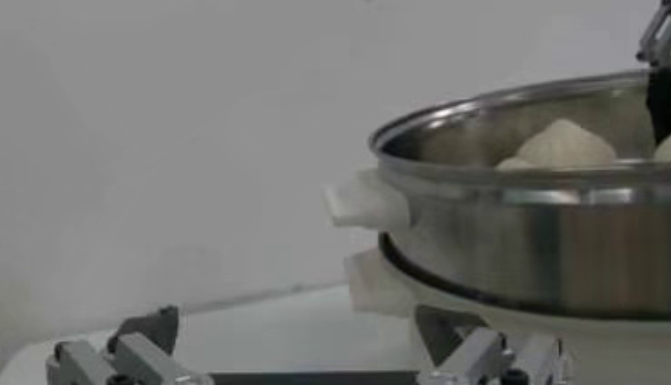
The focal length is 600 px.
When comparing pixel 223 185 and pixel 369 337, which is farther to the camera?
pixel 223 185

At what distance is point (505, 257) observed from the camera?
1.012 feet

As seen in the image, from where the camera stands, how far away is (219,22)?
64.2 cm

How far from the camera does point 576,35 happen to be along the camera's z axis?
699mm

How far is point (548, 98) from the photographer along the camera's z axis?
20.66 inches

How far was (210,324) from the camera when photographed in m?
0.676

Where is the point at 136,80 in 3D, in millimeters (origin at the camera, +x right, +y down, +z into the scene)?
(-224, -126, 644)

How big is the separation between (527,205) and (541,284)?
0.041 m

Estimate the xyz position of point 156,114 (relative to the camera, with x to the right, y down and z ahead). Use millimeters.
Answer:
(-205, -89, 657)

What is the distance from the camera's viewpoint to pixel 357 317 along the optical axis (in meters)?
0.648

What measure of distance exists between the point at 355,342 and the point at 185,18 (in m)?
0.387

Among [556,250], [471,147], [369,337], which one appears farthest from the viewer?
[369,337]

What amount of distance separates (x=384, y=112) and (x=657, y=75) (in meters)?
0.298

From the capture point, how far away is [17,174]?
0.651 m

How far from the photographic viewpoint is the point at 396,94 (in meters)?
0.689

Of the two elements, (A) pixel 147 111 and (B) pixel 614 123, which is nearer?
(B) pixel 614 123

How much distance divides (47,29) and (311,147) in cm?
32.3

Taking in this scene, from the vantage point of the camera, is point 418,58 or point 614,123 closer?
point 614,123

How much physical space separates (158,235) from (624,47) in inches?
22.87

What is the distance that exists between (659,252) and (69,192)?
598 mm

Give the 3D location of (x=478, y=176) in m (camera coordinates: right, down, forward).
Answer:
(0.069, -0.008, 0.302)

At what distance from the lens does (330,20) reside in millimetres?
658

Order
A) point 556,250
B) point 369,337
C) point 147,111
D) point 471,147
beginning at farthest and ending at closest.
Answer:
point 147,111, point 369,337, point 471,147, point 556,250
